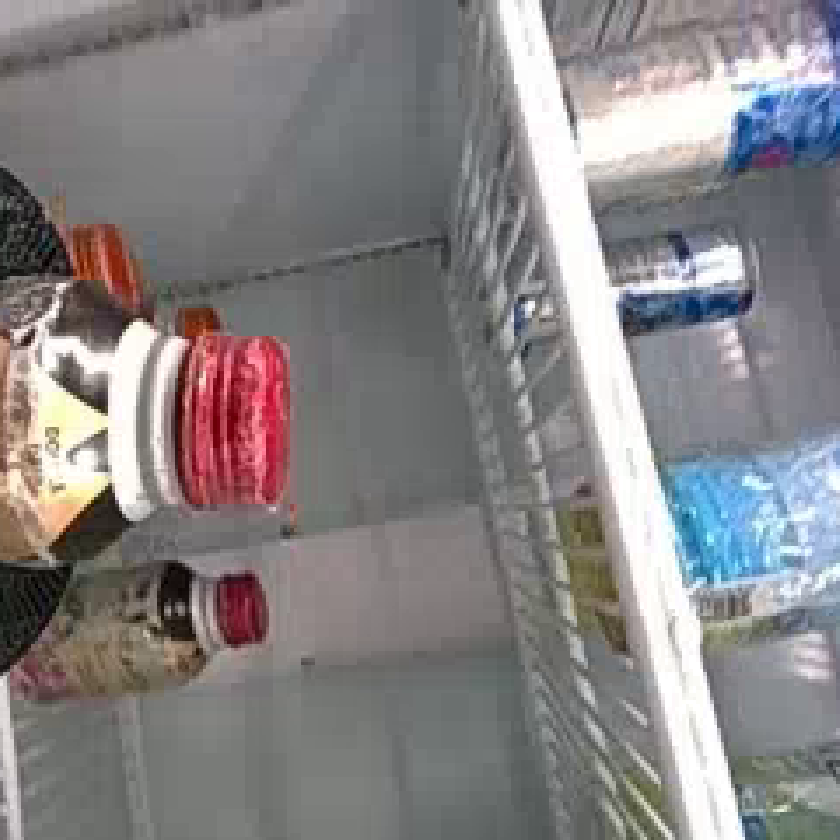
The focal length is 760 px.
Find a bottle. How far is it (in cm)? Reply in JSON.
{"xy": [152, 617], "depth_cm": 37.5}
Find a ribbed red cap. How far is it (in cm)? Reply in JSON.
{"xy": [236, 379], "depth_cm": 15.9}
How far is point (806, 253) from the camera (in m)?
0.523
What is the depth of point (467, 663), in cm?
52.1
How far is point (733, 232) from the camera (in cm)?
38.2
